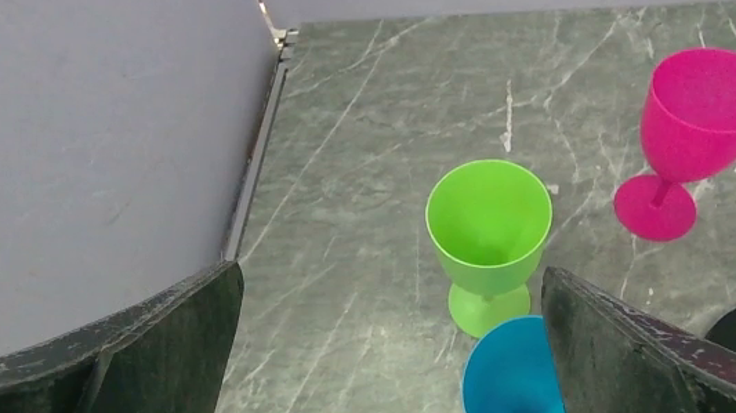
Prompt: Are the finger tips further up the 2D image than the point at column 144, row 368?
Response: yes

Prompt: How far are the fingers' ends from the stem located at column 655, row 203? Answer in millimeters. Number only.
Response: 444

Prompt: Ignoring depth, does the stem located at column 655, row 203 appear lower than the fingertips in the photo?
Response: no

